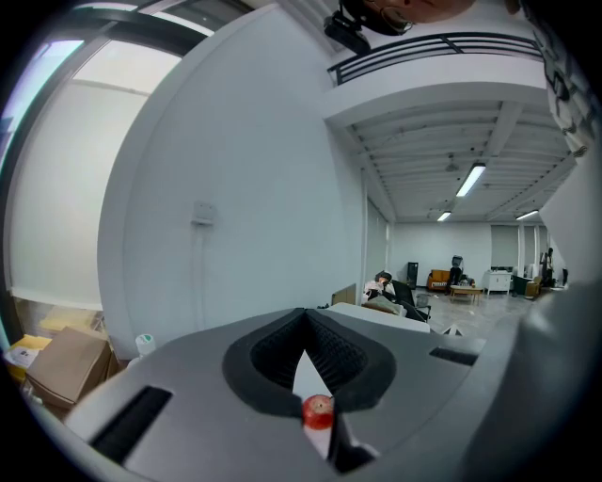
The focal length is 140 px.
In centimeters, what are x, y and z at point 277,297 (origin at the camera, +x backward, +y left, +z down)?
(-75.4, 13.9, 32.7)

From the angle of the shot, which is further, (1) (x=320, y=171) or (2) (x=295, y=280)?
(1) (x=320, y=171)

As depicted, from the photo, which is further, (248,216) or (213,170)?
(248,216)

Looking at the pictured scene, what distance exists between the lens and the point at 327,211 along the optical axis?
45.37 inches

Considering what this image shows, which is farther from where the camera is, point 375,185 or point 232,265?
point 375,185

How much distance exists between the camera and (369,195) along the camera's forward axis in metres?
2.759

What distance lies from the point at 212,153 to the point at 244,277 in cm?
55.6

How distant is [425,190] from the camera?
2543mm

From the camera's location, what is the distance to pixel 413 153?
159.1 centimetres

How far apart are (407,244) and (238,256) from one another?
5877mm

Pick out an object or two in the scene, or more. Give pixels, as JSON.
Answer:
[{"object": "apple", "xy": [317, 411]}]

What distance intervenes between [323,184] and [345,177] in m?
0.515

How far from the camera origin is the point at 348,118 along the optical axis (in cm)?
106.6

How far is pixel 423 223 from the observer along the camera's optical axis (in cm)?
437.0

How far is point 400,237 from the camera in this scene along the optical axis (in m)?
4.779

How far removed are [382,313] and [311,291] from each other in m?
0.499

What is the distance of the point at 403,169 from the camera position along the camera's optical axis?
6.719 feet

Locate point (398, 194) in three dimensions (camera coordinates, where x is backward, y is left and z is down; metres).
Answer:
(-3.072, -2.416, -1.134)
